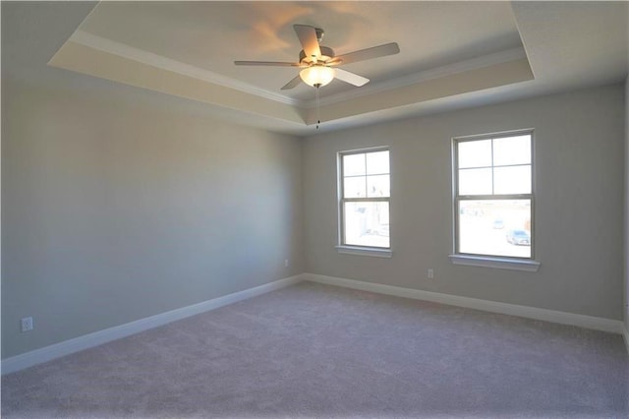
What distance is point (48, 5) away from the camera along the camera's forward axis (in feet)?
6.07

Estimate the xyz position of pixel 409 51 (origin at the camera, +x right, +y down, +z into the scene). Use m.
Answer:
(0.87, -1.44, 3.20)

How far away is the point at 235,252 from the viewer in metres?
4.72

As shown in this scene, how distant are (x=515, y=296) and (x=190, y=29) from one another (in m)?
4.13

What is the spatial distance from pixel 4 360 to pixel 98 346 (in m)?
0.68

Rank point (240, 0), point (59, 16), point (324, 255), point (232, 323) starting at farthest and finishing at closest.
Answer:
point (324, 255), point (232, 323), point (240, 0), point (59, 16)

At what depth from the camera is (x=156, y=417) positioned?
7.22 feet

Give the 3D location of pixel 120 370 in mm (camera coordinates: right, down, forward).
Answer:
(-1558, 1290, 2816)

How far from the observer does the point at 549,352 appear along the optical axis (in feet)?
9.71

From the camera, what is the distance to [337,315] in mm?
4047

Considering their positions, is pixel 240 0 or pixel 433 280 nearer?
pixel 240 0

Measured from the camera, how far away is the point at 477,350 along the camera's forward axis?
303 cm

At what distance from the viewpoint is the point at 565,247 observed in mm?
3605

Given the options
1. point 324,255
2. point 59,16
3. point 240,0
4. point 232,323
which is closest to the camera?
point 59,16

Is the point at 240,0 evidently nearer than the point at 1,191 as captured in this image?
Yes

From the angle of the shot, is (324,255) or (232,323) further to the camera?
(324,255)

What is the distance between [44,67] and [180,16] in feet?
3.68

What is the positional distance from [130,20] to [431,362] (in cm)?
348

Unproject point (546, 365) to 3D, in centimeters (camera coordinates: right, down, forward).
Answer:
(182, 122, 274)

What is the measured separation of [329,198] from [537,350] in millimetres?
3285

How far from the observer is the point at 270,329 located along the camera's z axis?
3656 mm

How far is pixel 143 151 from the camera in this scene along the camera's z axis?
3748 mm

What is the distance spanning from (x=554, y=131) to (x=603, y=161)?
52 cm
